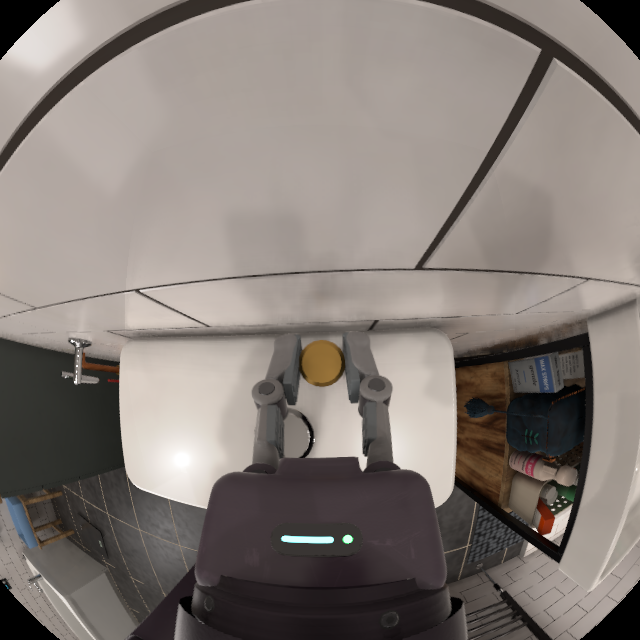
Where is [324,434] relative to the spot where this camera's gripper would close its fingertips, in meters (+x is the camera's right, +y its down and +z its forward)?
(0.003, 0.080, 0.080)

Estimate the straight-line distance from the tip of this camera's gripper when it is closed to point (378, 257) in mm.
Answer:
55

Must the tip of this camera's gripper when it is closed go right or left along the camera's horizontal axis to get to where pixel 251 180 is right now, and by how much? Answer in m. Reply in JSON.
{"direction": "left", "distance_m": 0.017}

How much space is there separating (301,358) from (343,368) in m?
0.020

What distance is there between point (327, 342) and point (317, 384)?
0.78 inches

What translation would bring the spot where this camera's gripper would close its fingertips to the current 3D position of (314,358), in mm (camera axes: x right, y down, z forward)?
(-4, -1, -6)

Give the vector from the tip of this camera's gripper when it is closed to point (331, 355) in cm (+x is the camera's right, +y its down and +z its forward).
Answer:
(0.4, -0.3, -0.6)

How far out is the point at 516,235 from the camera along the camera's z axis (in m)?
0.070

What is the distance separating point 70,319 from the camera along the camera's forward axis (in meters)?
0.157

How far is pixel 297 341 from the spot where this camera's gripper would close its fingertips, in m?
0.015

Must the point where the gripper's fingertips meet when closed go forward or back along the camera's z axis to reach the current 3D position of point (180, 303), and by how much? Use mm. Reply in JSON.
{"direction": "forward", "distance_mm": 19}

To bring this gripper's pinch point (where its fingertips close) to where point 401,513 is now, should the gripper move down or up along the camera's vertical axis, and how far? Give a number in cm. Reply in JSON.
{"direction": "down", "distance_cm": 2.3}

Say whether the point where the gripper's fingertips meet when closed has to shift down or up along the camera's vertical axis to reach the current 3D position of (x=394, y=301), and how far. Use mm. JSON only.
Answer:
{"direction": "up", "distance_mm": 31}

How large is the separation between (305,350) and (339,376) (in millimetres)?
20

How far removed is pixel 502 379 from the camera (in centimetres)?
47.2

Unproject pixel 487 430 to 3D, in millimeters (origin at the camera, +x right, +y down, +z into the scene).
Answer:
(445, 294, 510)

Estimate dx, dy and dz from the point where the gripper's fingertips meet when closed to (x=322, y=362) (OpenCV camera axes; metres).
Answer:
(0.000, 0.000, -0.007)

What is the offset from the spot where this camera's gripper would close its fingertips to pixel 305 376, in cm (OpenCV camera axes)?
(-0.8, 0.7, -0.7)

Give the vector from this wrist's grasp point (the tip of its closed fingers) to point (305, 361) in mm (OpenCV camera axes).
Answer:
(-8, 0, -6)

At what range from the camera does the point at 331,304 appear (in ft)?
0.505
